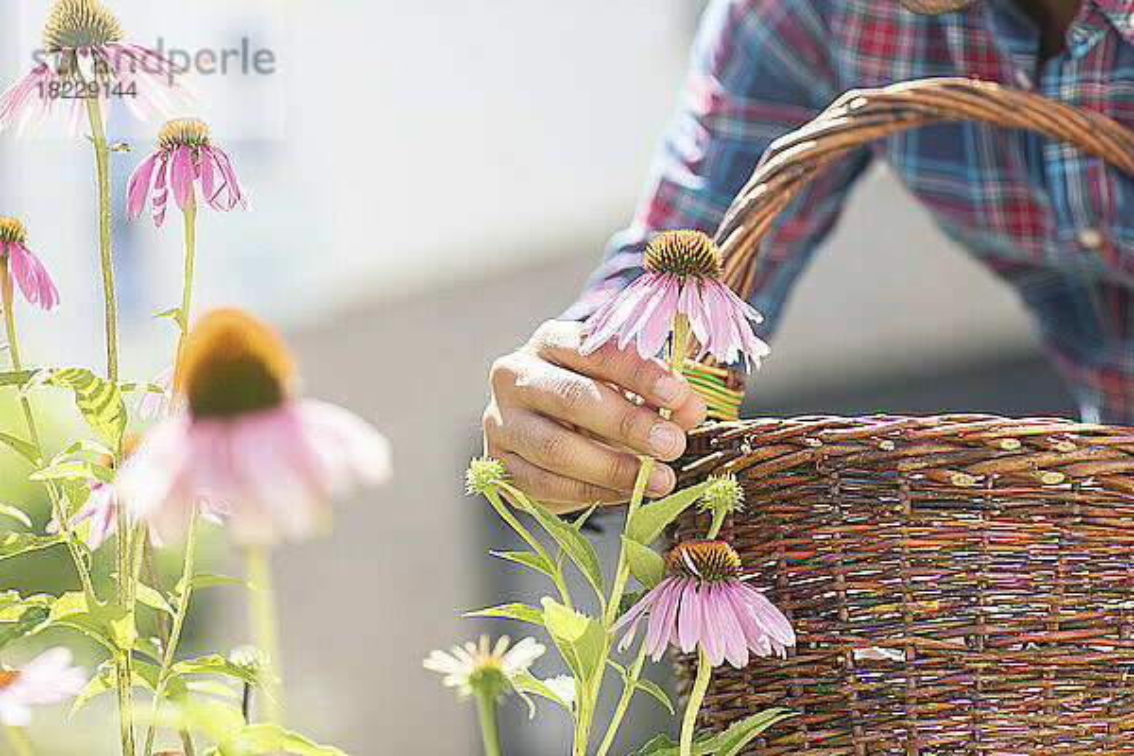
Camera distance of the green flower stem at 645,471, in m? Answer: approx. 0.881 metres
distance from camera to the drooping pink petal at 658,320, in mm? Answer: approx. 829 millimetres
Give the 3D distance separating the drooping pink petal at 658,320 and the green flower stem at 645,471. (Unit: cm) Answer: approx. 8.2 centimetres
